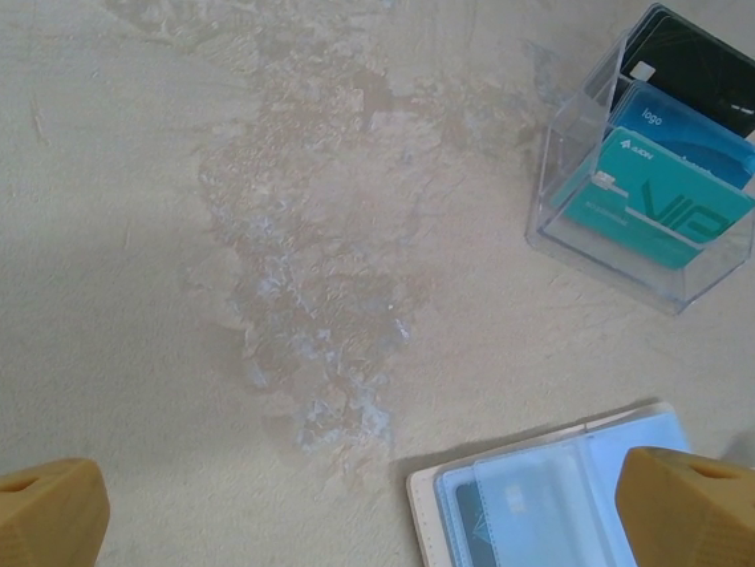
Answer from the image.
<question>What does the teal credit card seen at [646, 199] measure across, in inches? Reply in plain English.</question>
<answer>From the image, the width of the teal credit card seen at [646, 199] is estimated at 2.2 inches.</answer>
